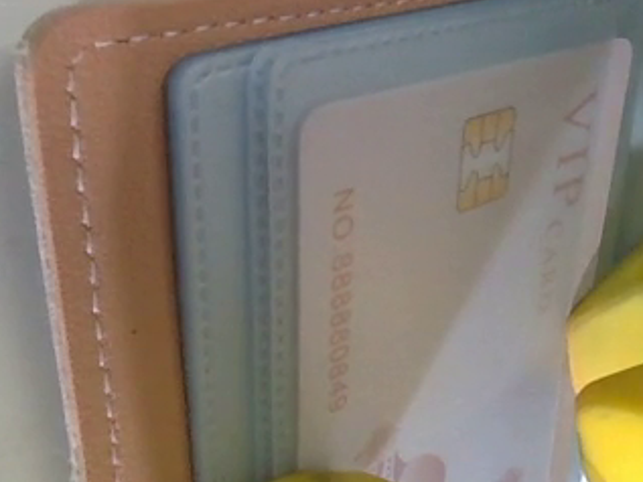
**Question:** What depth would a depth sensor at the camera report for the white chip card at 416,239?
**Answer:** Its depth is about 0.093 m.

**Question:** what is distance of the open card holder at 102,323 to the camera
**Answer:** Close to 0.074 m.

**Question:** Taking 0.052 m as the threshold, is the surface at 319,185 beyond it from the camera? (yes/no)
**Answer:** yes

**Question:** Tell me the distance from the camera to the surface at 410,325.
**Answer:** Estimated at 0.097 m.

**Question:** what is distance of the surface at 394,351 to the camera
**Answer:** Roughly 0.097 m from the viewpoint.

